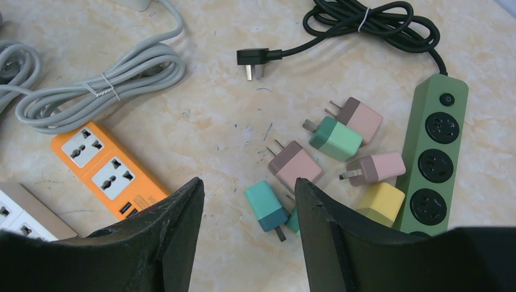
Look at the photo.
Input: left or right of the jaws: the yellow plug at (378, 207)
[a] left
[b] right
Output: [b]
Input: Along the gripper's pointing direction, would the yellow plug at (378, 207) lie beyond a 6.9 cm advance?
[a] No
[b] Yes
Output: [a]
